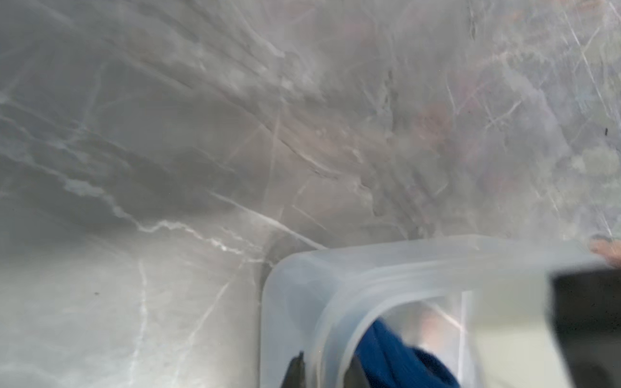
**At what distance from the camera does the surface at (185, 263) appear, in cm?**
13.3 centimeters.

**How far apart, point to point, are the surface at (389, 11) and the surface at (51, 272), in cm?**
18.7 centimeters.

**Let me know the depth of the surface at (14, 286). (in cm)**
11.0 centimeters.

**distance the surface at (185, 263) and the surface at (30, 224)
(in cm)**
5.0 centimeters.

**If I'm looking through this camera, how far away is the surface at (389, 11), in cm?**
17.4 centimeters.

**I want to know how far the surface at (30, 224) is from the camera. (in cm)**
11.0 centimeters.

